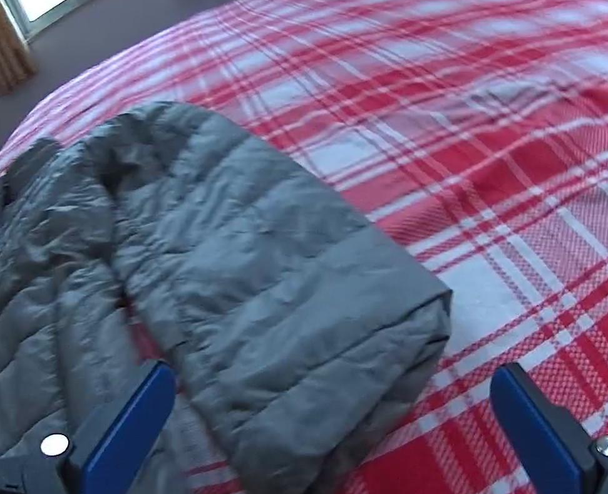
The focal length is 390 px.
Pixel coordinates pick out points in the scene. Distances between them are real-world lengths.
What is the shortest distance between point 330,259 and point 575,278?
0.427ft

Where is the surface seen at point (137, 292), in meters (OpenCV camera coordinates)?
(-0.106, 0.028, 0.230)

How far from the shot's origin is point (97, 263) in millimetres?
257

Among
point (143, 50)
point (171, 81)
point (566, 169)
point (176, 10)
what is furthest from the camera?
point (176, 10)

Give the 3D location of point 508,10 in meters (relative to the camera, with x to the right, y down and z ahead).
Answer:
(0.307, -0.368, 0.455)

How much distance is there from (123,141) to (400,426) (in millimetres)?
370

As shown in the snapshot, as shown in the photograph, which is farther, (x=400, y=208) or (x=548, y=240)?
(x=400, y=208)

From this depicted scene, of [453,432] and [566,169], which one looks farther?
[566,169]

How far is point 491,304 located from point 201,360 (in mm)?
142

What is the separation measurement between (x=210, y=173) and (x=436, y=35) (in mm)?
347

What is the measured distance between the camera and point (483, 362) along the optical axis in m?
0.152

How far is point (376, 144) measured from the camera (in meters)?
0.291

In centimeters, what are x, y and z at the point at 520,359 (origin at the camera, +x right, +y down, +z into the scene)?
(9.4, 4.9, 14.6)

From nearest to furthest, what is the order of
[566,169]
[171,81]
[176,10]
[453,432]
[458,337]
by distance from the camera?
[453,432] → [458,337] → [566,169] → [171,81] → [176,10]

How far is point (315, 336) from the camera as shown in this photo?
16.7 cm

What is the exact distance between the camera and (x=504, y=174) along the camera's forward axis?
8.92 inches

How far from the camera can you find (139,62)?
83.3cm

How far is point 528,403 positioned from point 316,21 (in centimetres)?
67.7

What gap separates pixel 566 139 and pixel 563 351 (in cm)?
17.2

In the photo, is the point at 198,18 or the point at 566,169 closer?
the point at 566,169

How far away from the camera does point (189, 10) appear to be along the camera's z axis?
69.59 inches

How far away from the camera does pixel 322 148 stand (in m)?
0.308

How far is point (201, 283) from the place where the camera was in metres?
0.219
